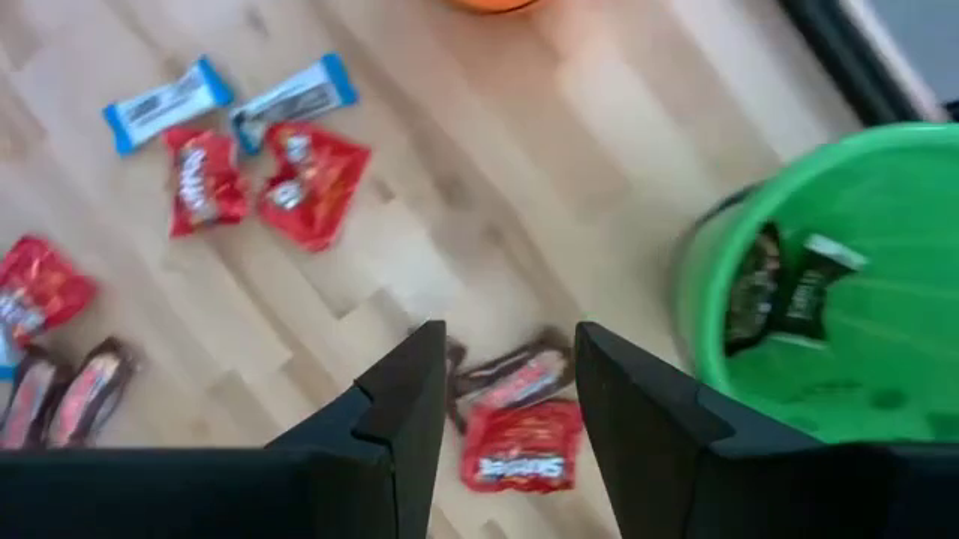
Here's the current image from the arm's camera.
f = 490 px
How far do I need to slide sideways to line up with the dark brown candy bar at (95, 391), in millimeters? 287 mm to the left
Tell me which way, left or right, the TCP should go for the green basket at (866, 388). right
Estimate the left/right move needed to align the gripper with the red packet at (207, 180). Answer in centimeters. 19.4 cm to the left
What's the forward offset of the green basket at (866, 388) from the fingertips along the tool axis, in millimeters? approximately 135 mm
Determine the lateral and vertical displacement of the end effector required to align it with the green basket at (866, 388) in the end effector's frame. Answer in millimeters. 208 mm to the right; 104 mm down
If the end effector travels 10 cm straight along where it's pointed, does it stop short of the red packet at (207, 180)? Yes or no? yes
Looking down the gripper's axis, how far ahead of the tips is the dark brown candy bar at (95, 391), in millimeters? approximately 198 mm
